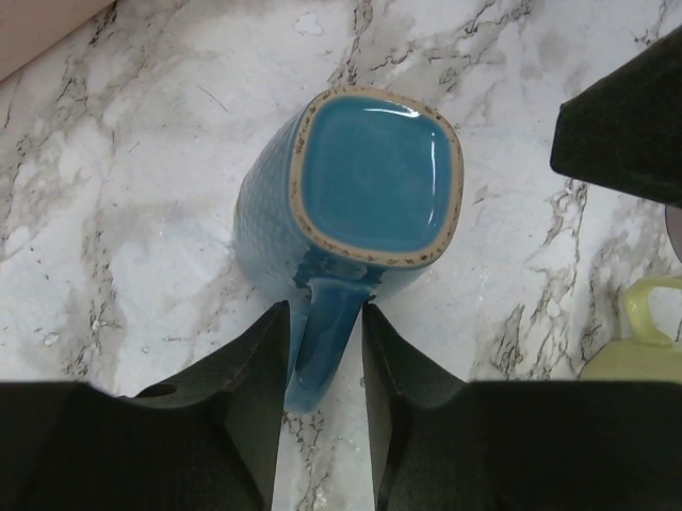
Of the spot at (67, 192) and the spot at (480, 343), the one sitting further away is the spot at (480, 343).
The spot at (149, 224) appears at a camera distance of 7.8 in.
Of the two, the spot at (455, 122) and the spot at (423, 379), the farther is the spot at (455, 122).
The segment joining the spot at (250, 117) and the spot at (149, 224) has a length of 2.9 in.
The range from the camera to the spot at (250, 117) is 8.4 in.
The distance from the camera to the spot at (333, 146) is 4.5 in.
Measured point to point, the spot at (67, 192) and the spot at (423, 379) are 7.4 in apart.
